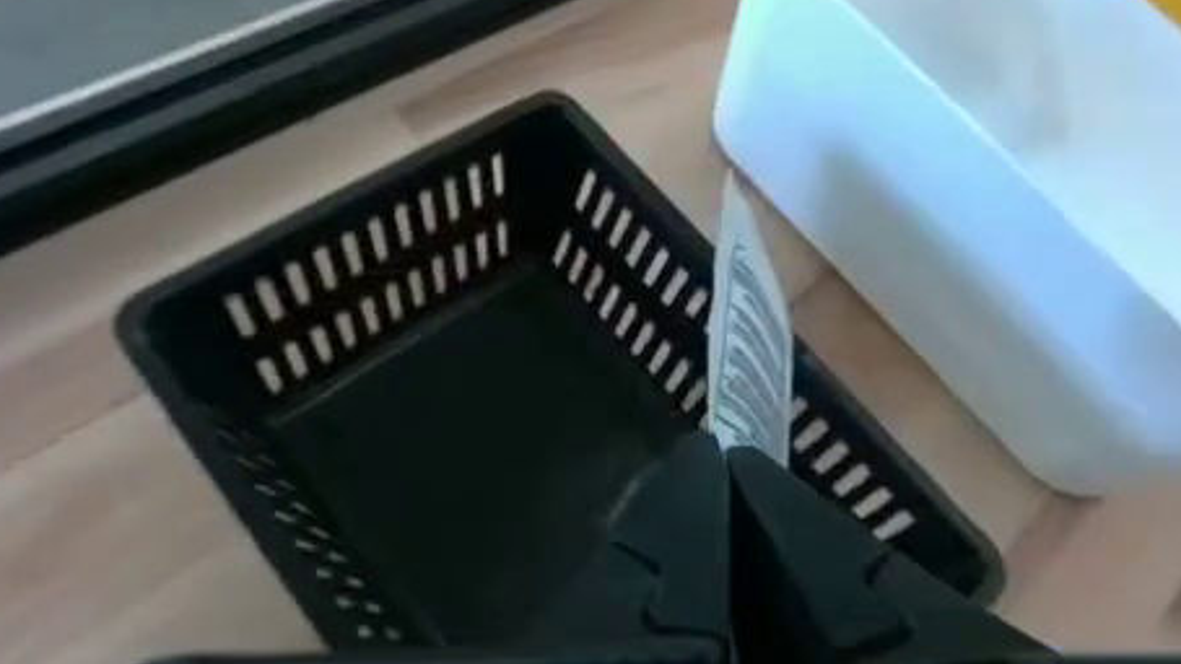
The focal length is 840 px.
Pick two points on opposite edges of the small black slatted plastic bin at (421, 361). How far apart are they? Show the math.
Actual size ≈ 11.0 cm
Opposite edges: (246, 522), (684, 221)
Apparent size = √((684 − 246)² + (522 − 221)²) = 531 px
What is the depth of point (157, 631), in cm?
18.4
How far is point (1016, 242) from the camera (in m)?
0.203
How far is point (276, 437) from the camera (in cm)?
20.2
